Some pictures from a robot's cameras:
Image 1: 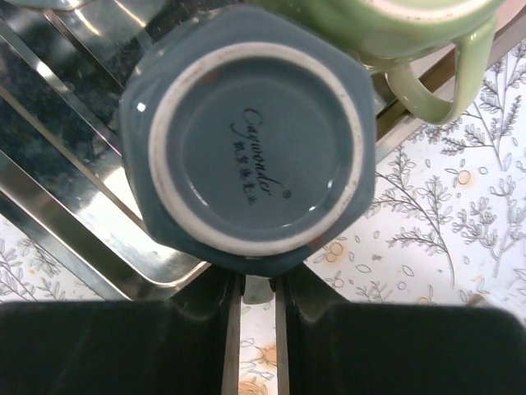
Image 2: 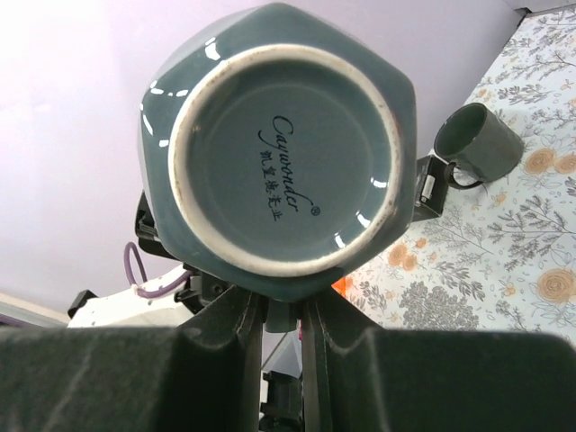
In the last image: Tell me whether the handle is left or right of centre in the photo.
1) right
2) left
1
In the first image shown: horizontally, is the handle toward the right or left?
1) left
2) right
2
